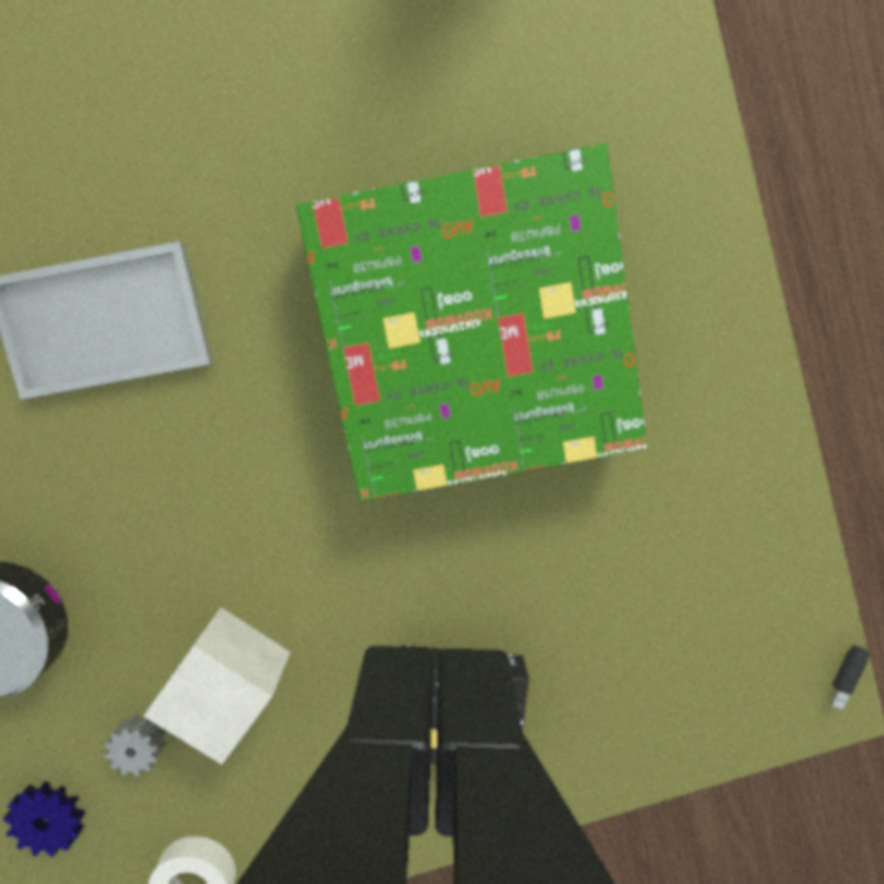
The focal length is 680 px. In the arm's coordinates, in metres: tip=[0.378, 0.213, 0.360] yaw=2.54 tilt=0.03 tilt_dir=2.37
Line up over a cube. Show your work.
Cube: pixel (220, 686)
Spot straight below the gripper: (429, 416)
Offset right in the image ≈ -0.123 m
Offset up in the image ≈ -0.167 m
Image right, in the arm's axes = (cos(yaw), sin(yaw)) = (cos(2.54), sin(2.54)) = (-0.824, 0.566)
Image up, in the arm's axes = (-sin(yaw), cos(yaw)) = (-0.566, -0.824)
Move = offset right × image right + offset up × image up = -0.123 × (-0.824, 0.566) + (-0.167) × (-0.566, -0.824) = (0.196, 0.068) m
Goal = tip + move = (0.378, 0.213) + (0.196, 0.068) = (0.574, 0.281) m
Distance to move = √(0.196² + 0.068²) = 0.207 m
Lined up before the move (within 0.02 m)? 0.207 ≥ 0.02, so no
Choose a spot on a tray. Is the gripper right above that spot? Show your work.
Tray: pixel (100, 319)
Spot straight below the gripper: (429, 416)
Offset right in the image ≈ -0.206 m
Offset up in the image ≈ 0.049 m
Image right, in the arm's axes = (cos(yaw), sin(yaw)) = (cos(2.54), sin(2.54)) = (-0.824, 0.566)
Image up, in the arm's axes = (-sin(yaw), cos(yaw)) = (-0.566, -0.824)
Move = offset right × image right + offset up × image up = -0.206 × (-0.824, 0.566) + 0.049 × (-0.566, -0.824) = (0.142, -0.157) m
Goal = tip + move = (0.378, 0.213) + (0.142, -0.157) = (0.520, 0.056) m
Distance to move = √(0.142² + (-0.157)²) = 0.212 m
Lined up (within 0.02 m)? 0.212 ≥ 0.02, so no
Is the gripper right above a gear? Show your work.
Gear: pixel (135, 744)
Spot straight below the gripper: (429, 416)
Offset right in the image ≈ -0.194 m
Offset up in the image ≈ -0.234 m
Image right, in the arm's axes = (cos(yaw), sin(yaw)) = (cos(2.54), sin(2.54)) = (-0.824, 0.566)
Image up, in the arm's axes = (-sin(yaw), cos(yaw)) = (-0.566, -0.824)
Move = offset right × image right + offset up × image up = -0.194 × (-0.824, 0.566) + (-0.234) × (-0.566, -0.824) = (0.292, 0.083) m
Goal = tip + move = (0.378, 0.213) + (0.292, 0.083) = (0.670, 0.296) m
Distance to move = √(0.292² + 0.083²) = 0.304 m
Lined up (within 0.02 m)? 0.304 ≥ 0.02, so no
